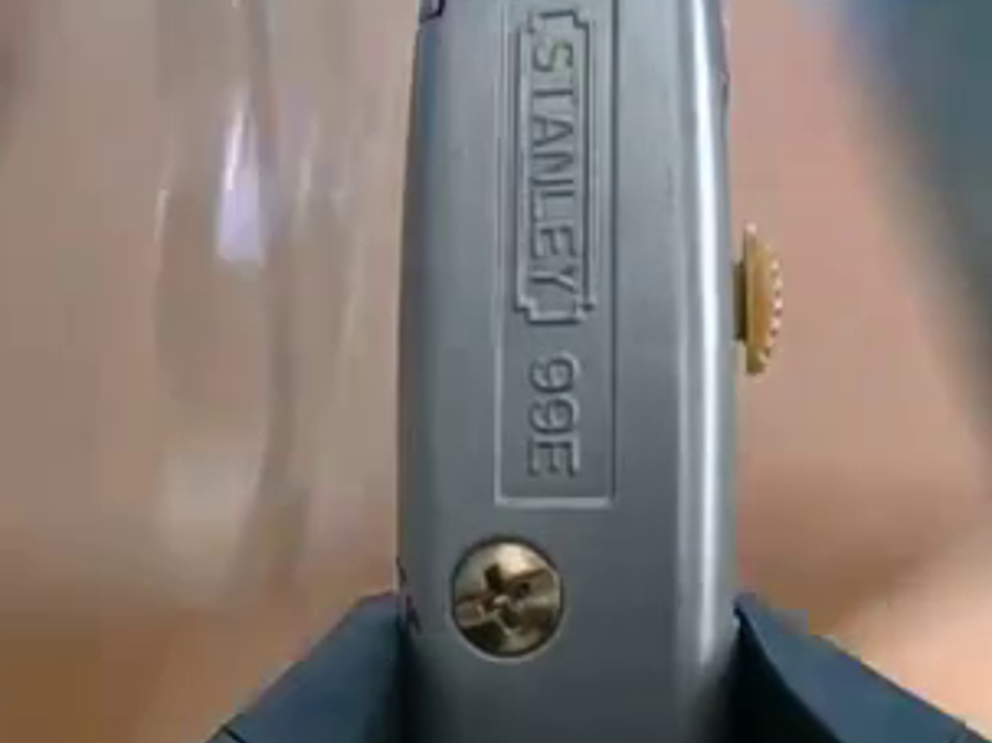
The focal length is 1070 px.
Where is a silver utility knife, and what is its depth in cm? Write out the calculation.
Position in the image: (568, 224)
Opposite edges: (404, 464), (731, 464)
Size in the image = 731 - 404 = 327 px
Actual size ≈ 2.7 cm
Distance = focal length * actual size / size in the image = 1070 * 2.7 / 327 = 8.8 cm
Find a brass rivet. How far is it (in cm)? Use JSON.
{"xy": [509, 584], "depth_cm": 8.6}
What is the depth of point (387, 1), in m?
0.28
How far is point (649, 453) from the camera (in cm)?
8.4
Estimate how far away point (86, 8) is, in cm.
25.3
